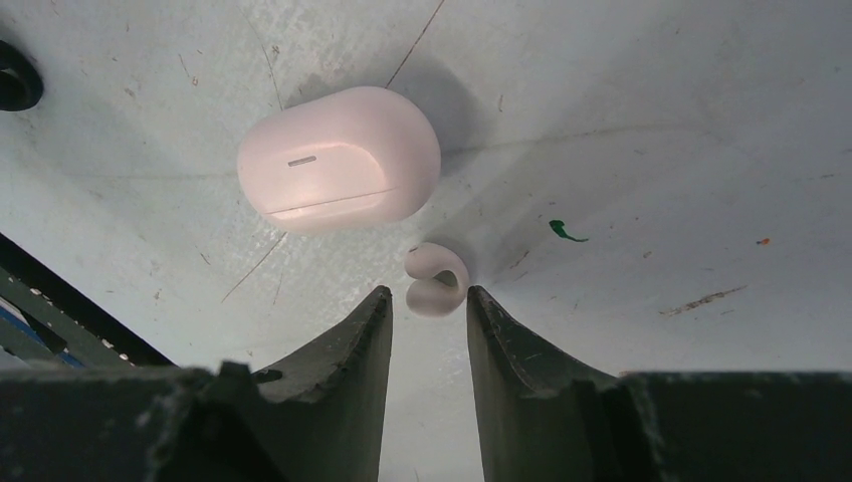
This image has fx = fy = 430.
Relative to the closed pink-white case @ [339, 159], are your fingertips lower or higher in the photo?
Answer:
lower
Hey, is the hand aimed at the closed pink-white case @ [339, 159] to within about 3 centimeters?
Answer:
no
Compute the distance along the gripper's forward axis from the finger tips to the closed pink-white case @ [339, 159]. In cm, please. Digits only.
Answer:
0.9
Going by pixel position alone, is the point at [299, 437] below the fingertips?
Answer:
yes
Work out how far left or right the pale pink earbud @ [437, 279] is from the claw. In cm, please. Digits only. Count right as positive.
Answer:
0.4
